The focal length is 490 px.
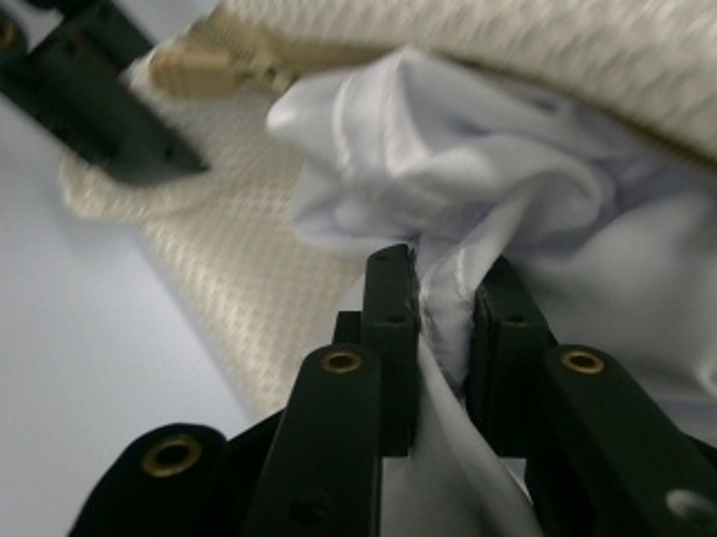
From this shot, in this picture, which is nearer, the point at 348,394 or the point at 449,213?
the point at 348,394

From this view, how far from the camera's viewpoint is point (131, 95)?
11.3 centimetres

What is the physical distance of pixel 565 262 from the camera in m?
0.090

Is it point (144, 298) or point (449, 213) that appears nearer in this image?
point (449, 213)

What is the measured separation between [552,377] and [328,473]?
0.033 metres

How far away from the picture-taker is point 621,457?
0.049 m

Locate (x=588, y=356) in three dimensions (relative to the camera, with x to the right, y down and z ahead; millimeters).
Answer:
(33, 13, 68)

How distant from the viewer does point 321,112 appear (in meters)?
0.096

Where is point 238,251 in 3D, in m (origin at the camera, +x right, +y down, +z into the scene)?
(-0.029, -0.004, 0.123)

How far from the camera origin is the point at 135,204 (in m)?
0.138

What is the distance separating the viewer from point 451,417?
0.074 m

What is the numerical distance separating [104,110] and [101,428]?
0.089 m

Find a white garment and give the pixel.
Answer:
(612, 245)

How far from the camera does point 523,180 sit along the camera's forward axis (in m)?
0.085

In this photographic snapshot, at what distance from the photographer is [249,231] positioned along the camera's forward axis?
124 mm

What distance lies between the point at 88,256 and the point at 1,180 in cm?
3.9

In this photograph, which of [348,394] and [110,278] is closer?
[348,394]

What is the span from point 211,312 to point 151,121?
48 mm
